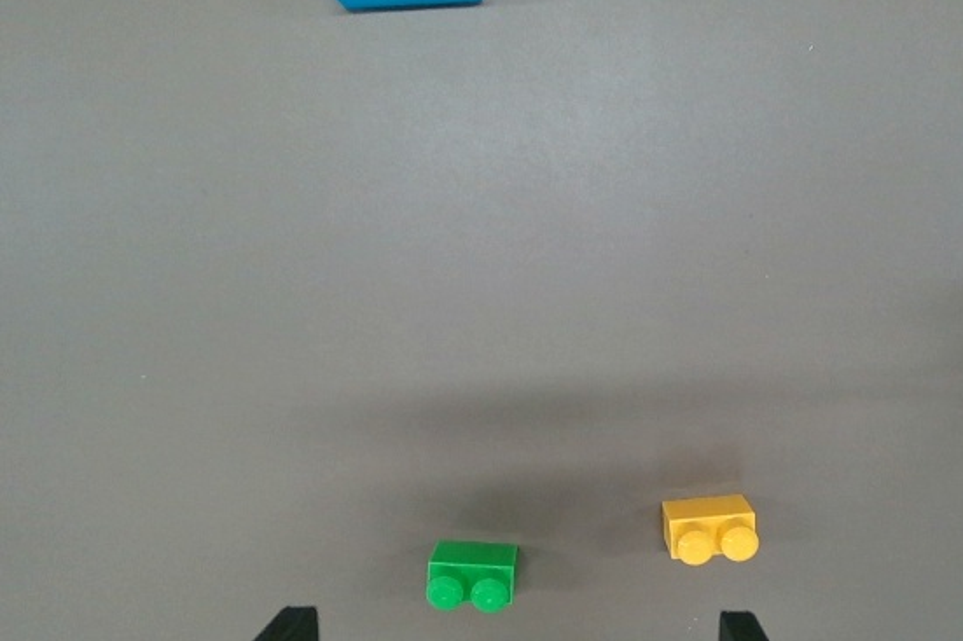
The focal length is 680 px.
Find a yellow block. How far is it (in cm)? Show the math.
Position in the image: (710, 526)
Opposite edges: (662, 535), (756, 525)
Apparent span = sqrt((756 - 662)^2 + (535 - 525)^2) = 95 px
Real span ≈ 6.8 cm
Distance from the camera = focal length * real span / apparent span = 680 * 6.8 / 95 = 48.7 cm
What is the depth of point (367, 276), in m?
0.49
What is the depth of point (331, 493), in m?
0.52
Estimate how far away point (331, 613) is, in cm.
53.8
